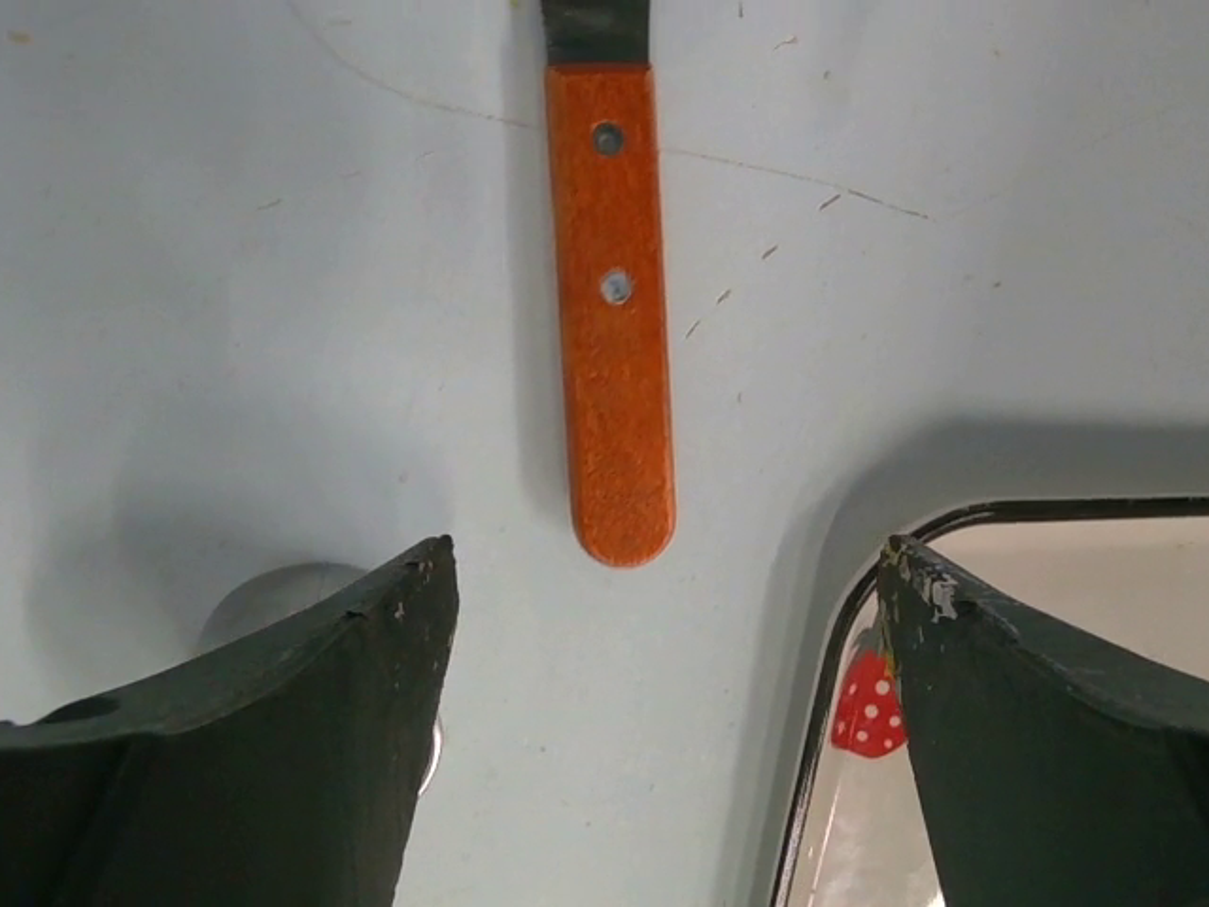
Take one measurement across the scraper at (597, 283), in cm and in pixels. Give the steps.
Physical span ≈ 2.3 cm
Opposite edges: (557, 285), (663, 280)
Span in pixels = √((663 − 557)² + (285 − 280)²) = 106 px
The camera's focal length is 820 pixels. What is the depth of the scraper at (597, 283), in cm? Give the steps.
Distance = focal length × physical span / span in pixels = 820 × 2.3 / 106 = 17.8 cm
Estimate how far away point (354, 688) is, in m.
0.102
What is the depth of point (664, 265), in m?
0.195
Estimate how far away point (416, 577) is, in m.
0.126
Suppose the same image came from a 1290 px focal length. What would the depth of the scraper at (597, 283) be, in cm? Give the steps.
Distance = focal length × physical span / span in pixels = 1290 × 2.3 / 106 = 28.0 cm
